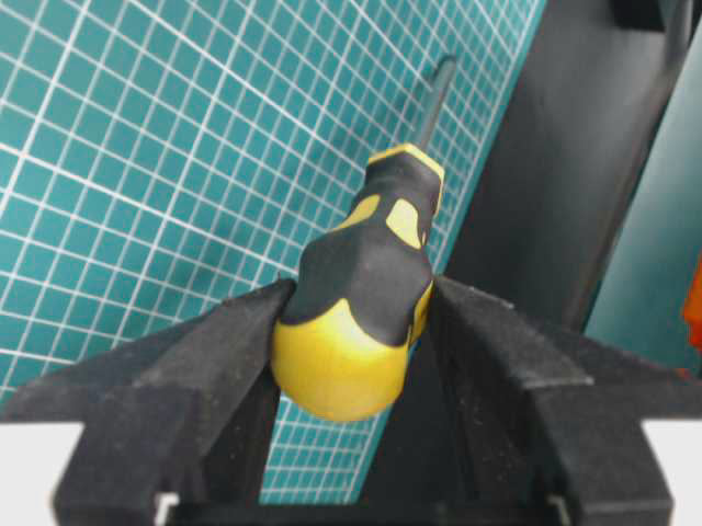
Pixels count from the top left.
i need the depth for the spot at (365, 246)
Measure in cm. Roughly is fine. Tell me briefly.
The depth of the spot at (365, 246) is 14 cm.
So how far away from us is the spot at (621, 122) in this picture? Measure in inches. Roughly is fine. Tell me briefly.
The camera is separated from the spot at (621, 122) by 19 in.
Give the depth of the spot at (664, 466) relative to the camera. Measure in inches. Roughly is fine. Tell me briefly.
Seen from the camera, the spot at (664, 466) lies at a depth of 3 in.
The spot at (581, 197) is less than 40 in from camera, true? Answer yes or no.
yes
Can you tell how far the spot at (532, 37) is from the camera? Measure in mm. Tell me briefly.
The distance from the camera to the spot at (532, 37) is 346 mm.
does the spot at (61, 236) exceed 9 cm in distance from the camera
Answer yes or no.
yes
